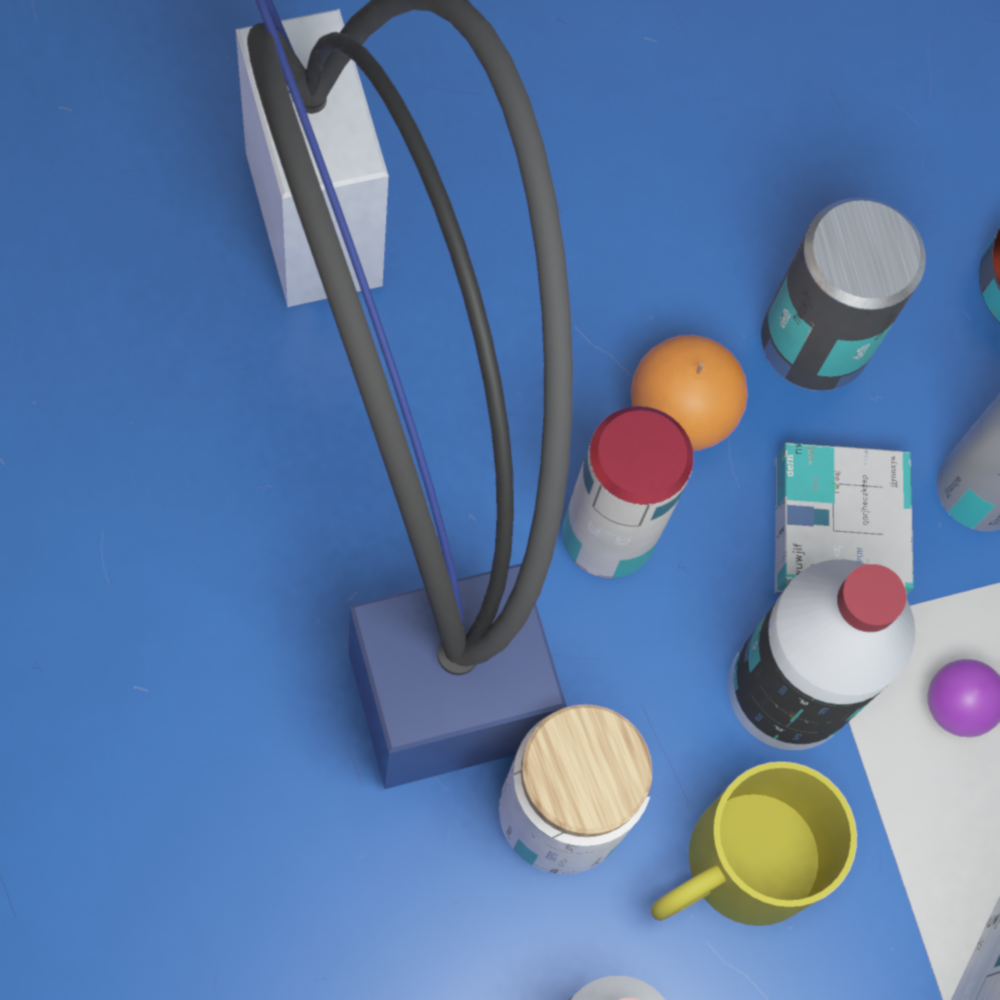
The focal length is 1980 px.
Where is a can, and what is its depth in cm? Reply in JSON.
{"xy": [842, 293], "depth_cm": 104.8}
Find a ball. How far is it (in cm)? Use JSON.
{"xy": [965, 698], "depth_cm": 106.2}
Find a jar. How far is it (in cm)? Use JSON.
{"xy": [575, 789], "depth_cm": 95.3}
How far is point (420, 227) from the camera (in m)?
1.176
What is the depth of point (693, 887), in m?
0.993
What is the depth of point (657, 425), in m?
1.001
